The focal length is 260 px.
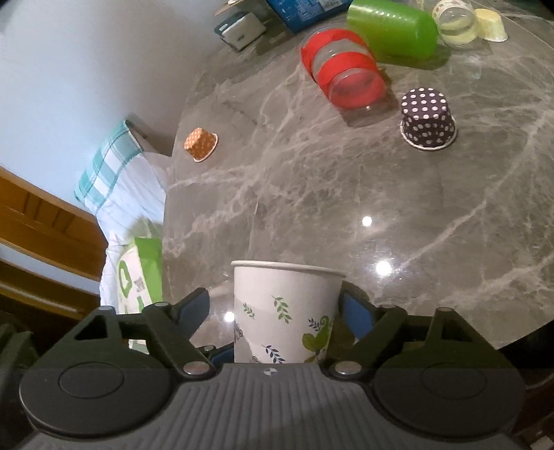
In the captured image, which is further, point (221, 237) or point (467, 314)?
point (221, 237)

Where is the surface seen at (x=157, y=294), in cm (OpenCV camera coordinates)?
(-37.0, 19.5, 72.8)

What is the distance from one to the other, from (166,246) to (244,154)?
15.8 cm

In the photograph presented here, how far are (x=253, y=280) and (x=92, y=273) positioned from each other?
7.997 ft

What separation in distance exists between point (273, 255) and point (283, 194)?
58mm

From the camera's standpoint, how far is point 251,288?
0.114m

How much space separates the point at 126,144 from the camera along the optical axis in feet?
2.216

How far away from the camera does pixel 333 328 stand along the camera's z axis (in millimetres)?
165

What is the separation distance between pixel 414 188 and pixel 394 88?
11.8 cm

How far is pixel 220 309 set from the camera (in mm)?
229

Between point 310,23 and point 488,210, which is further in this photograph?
point 310,23

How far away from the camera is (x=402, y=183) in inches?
6.82

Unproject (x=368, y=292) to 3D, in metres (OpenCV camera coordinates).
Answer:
(0.062, 0.040, 0.162)

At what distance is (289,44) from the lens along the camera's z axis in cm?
35.7

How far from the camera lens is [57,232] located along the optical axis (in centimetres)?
146.3

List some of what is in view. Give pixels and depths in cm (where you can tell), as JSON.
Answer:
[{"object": "green cup", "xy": [391, 31], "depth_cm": 17.5}, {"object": "grey marble table", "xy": [346, 194], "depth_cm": 19.8}, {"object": "purple dotted cup", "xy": [428, 119], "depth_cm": 14.7}, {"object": "red-banded clear cup", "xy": [342, 79]}, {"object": "orange dotted cup", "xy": [200, 144], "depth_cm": 32.9}]

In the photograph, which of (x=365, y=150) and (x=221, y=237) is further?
(x=221, y=237)

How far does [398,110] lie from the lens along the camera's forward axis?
19.6 cm
